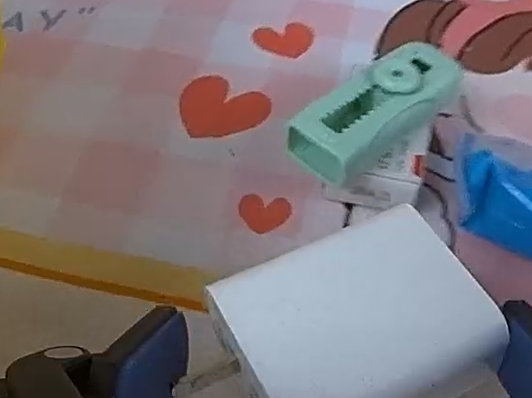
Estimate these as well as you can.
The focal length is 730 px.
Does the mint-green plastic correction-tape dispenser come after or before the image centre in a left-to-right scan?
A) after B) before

A

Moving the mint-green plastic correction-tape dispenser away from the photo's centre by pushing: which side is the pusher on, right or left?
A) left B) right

A

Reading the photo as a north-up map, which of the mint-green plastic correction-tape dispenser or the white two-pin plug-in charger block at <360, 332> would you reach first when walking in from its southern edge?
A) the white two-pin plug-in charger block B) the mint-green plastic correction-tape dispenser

A

